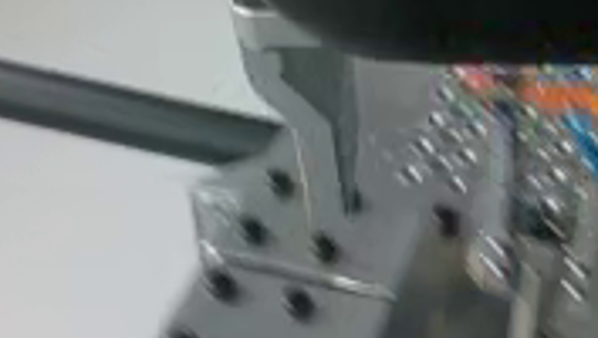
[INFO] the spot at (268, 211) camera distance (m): 0.42
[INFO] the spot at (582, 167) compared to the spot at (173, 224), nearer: spot at (582, 167)
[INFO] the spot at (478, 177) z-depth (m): 0.44
